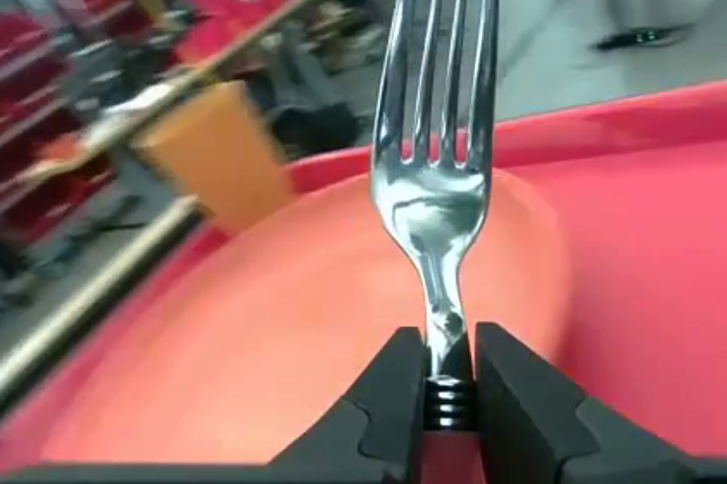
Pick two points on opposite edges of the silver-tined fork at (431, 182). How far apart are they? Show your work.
True span ≈ 2.5 cm
Endpoints: (370, 179), (489, 185)
Span in the image = √((489 - 370)² + (185 - 179)²) = 119 px
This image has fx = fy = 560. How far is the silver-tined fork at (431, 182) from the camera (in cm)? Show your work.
Distance = focal length × true span / span in the image = 560 × 2.5 / 119 = 11.8 cm
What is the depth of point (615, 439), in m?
0.063
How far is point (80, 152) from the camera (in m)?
2.123
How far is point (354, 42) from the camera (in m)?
4.230
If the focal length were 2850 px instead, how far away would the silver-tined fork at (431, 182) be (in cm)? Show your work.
Distance = focal length × true span / span in the image = 2850 × 2.5 / 119 = 59.9 cm
